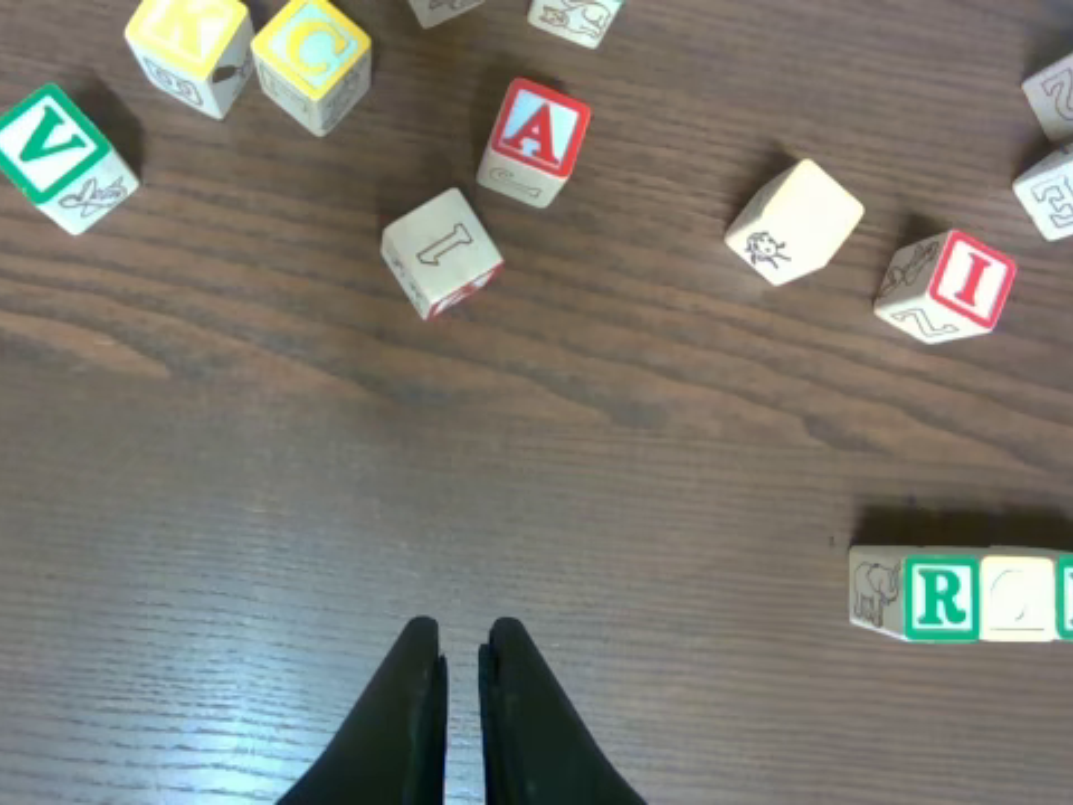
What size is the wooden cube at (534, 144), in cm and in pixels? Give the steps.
Actual size ≈ 3.9 cm
Edges: (513, 198), (556, 92)
Apparent size = √((556 - 513)² + (198 - 92)²) = 114 px
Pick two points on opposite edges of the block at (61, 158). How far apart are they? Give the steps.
Actual size ≈ 2.9 cm
Edges: (25, 192), (94, 128)
Apparent size = √((94 - 25)² + (192 - 128)²) = 94 px
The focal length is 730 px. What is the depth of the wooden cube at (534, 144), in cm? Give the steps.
Depth = focal length · actual size / apparent size = 730 · 3.9 / 114 = 25.0 cm
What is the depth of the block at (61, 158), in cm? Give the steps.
Depth = focal length · actual size / apparent size = 730 · 2.9 / 94 = 22.5 cm
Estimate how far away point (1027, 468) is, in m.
0.296
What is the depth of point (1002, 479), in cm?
29.4
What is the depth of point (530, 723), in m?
0.066
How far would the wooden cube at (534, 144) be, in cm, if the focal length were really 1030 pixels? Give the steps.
Depth = focal length · actual size / apparent size = 1030 · 3.9 / 114 = 35.2 cm
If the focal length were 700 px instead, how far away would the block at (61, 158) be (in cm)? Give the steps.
Depth = focal length · actual size / apparent size = 700 · 2.9 / 94 = 21.6 cm
